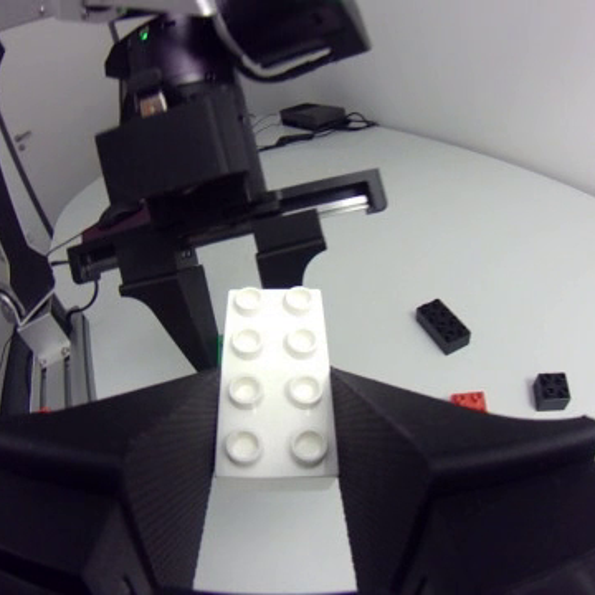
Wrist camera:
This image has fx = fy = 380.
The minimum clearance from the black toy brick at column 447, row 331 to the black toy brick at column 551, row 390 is 8.6 centimeters.
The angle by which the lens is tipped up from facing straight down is 51 deg.
